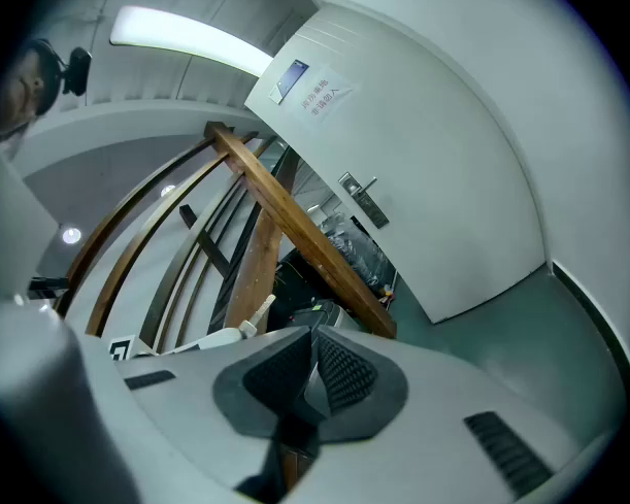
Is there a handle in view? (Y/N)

Y

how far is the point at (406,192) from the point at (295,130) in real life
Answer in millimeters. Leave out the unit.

703

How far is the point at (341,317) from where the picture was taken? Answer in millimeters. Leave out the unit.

789

